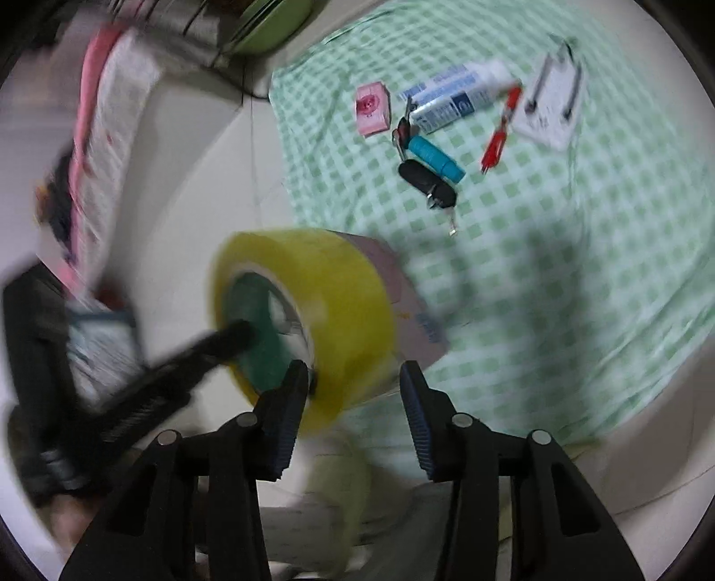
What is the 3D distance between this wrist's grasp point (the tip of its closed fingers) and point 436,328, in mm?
173

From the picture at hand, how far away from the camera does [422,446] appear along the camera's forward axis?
7.3 centimetres

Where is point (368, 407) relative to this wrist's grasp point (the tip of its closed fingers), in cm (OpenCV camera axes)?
(1.9, 9.7, 19.4)

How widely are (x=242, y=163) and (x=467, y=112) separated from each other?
474 mm

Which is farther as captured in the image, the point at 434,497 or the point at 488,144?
the point at 434,497

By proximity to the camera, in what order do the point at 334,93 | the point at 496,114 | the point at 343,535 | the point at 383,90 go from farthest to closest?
the point at 334,93, the point at 383,90, the point at 343,535, the point at 496,114

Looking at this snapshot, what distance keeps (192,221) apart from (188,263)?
0.414 ft

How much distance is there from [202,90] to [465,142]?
0.614 meters

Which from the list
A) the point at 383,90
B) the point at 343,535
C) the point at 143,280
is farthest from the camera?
the point at 143,280

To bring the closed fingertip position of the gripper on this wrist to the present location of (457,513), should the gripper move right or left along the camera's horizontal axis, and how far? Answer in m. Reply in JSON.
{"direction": "right", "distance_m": 0.022}

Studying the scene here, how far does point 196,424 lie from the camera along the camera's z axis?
0.733 m

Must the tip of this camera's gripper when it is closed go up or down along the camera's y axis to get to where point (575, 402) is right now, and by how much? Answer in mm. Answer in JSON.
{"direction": "down", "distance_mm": 64}

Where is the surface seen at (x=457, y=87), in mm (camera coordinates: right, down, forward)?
(109, -219, 205)

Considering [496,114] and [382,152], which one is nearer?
[496,114]

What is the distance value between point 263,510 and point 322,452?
17.3cm

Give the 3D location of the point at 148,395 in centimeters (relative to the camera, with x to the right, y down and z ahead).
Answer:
(-8.4, 3.9, 8.5)

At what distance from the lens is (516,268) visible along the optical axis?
0.757 ft

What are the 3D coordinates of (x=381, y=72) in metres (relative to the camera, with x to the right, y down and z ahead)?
(0.043, -0.336, 0.300)

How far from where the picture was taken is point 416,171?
0.908 feet

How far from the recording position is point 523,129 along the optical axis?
7.85 inches

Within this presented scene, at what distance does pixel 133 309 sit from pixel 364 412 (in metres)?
1.835

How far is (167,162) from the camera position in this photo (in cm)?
62.5

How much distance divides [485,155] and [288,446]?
299 mm

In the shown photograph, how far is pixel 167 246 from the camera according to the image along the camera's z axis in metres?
0.849

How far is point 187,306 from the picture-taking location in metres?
0.712

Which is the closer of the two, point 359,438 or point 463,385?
point 463,385

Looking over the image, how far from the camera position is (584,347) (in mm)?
188
